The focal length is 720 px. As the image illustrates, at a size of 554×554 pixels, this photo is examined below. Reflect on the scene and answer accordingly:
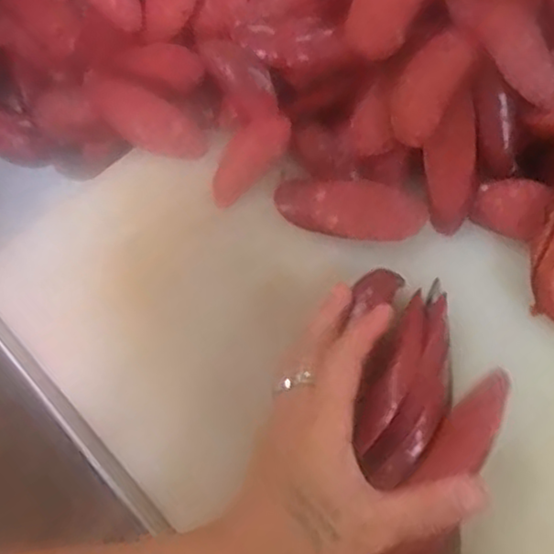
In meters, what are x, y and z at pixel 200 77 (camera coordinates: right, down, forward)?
(-0.052, -0.139, 0.500)

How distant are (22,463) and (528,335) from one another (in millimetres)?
1101

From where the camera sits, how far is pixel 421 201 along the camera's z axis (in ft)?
1.53

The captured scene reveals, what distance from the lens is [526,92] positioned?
437 millimetres

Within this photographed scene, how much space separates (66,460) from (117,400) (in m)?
0.91

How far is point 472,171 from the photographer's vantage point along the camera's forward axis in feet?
1.50

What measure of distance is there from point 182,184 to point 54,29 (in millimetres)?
161

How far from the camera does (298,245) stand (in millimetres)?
477

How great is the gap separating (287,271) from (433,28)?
18.2cm

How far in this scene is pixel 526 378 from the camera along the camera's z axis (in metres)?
0.43

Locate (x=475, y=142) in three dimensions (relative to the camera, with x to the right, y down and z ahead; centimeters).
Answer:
(12.8, -8.7, 45.0)

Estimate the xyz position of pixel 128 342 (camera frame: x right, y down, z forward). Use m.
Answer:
(-0.094, 0.041, 0.484)

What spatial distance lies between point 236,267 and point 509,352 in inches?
7.19

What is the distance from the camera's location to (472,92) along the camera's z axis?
0.44 metres

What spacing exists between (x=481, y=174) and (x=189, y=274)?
0.668ft

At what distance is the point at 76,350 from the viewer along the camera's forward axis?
488mm

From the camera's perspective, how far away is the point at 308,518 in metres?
0.35

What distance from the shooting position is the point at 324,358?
1.258 feet
